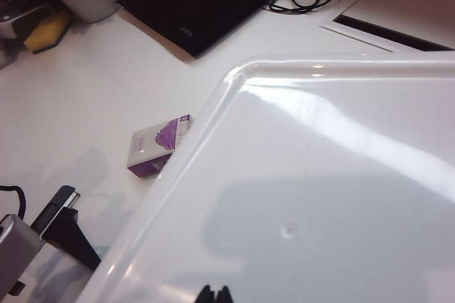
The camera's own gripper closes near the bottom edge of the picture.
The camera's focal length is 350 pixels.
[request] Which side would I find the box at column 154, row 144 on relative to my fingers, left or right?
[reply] Left.
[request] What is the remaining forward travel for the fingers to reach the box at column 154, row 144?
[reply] 27.8 cm.
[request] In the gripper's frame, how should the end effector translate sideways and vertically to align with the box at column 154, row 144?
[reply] Left by 10.1 cm / down by 10.4 cm.
